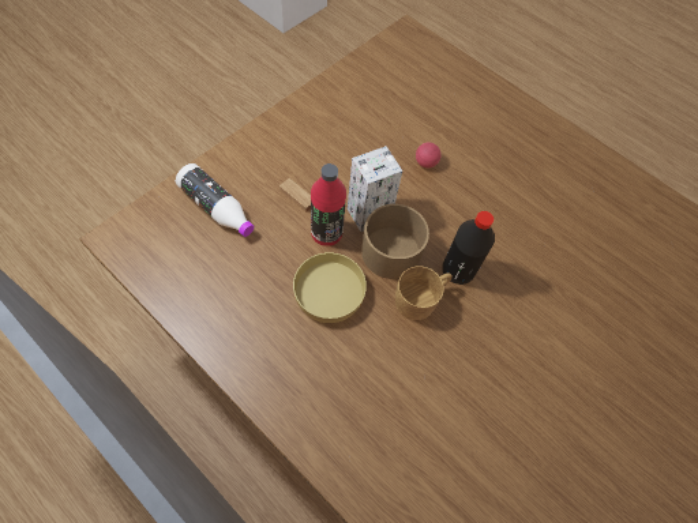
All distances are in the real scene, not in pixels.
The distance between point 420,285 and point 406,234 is 12 cm.
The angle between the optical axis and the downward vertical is 28 deg.
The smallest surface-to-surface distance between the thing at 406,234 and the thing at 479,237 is 5 cm.
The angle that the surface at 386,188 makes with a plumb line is 0 deg.
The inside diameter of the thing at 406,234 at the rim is 12 cm.
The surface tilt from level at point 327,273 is 0 deg.
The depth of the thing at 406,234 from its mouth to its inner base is 8 cm.
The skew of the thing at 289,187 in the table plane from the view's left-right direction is 43 deg.
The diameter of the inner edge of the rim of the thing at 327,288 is 14 cm.
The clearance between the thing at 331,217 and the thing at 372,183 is 3 cm.
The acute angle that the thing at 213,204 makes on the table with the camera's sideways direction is 43 deg.
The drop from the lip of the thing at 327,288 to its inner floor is 3 cm.
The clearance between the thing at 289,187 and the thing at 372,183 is 7 cm.
